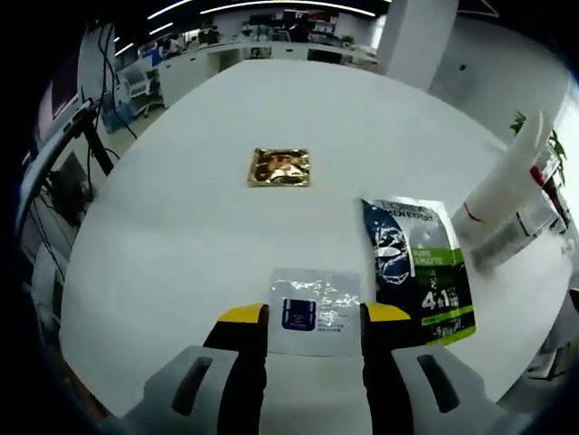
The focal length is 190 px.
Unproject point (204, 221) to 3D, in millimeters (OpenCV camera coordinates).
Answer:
(-94, -2, 154)

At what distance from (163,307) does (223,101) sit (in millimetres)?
369

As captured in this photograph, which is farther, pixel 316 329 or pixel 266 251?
pixel 266 251

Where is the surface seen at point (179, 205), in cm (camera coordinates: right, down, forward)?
(-12.9, -1.8, 16.0)

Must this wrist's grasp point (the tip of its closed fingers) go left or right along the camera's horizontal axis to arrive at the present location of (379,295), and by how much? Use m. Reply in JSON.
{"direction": "right", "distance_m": 0.057}

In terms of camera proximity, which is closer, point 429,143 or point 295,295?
point 295,295

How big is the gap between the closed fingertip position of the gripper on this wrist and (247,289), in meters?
0.04

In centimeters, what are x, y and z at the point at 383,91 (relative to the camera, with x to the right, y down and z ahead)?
(23.4, -41.4, 46.7)

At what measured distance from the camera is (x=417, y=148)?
0.28 m

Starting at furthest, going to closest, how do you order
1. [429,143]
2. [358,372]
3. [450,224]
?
[429,143] → [450,224] → [358,372]

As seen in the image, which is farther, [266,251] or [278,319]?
[266,251]

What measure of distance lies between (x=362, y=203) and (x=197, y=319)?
17.5cm

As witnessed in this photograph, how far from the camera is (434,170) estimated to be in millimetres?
246

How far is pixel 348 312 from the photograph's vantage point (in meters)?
0.13

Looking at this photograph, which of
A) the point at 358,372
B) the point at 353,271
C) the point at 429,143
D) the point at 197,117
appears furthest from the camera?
the point at 429,143

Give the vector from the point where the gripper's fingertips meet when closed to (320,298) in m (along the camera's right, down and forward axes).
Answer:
(0.011, 0.004, 0.007)

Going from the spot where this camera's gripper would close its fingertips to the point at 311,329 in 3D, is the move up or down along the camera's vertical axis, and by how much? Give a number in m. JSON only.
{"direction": "down", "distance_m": 0.023}

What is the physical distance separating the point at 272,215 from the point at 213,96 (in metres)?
0.37

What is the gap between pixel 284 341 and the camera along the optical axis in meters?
0.11

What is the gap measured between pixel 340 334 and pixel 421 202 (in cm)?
16.9

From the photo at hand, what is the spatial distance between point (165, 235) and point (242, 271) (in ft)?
0.28

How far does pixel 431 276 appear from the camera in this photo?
143 millimetres

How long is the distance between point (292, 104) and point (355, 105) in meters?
0.14

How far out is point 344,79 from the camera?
48.5 centimetres

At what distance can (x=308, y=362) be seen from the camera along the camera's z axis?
0.10 meters

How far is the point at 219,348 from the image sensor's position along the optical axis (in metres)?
0.06

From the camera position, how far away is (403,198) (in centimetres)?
19.5
